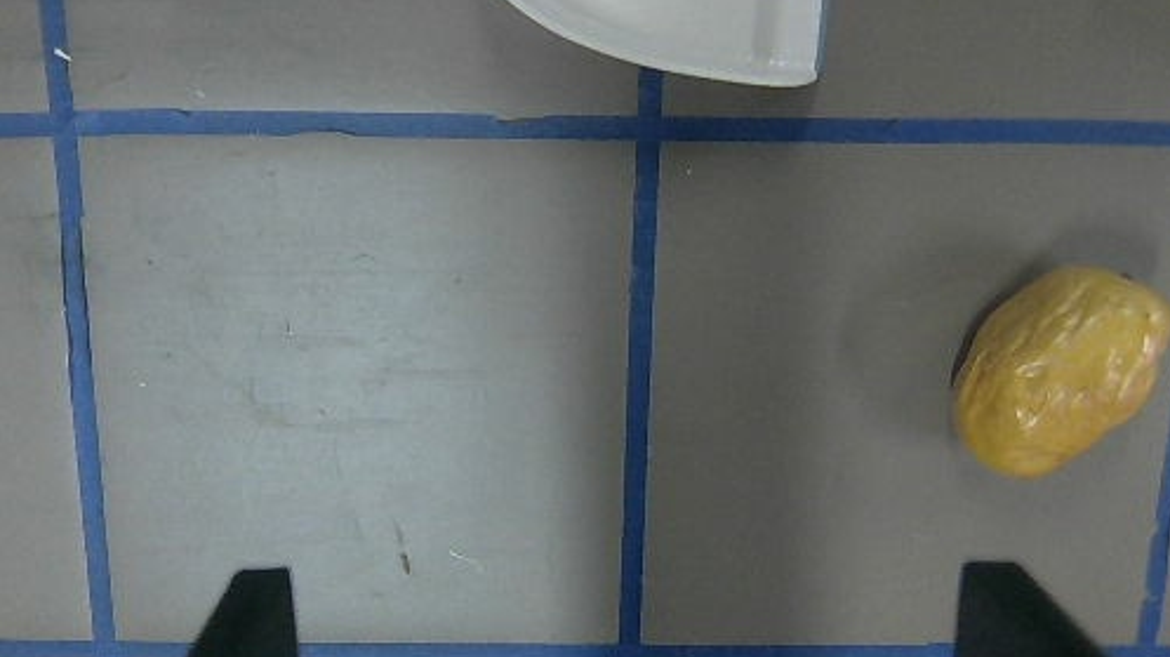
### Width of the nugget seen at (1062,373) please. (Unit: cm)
9.3 cm

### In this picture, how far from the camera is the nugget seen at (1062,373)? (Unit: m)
0.429 m

